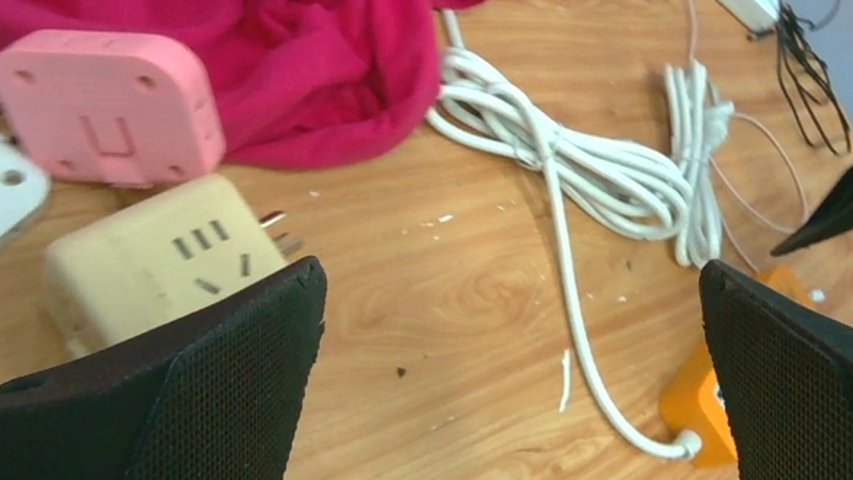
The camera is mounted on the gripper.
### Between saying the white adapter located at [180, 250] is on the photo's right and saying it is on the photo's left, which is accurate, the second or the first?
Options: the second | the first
the second

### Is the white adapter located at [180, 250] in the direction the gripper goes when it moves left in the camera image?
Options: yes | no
yes

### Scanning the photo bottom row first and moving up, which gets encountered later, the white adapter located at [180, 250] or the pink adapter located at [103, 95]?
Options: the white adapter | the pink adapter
the pink adapter

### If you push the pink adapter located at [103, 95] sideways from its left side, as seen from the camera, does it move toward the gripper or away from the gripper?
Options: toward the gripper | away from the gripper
toward the gripper

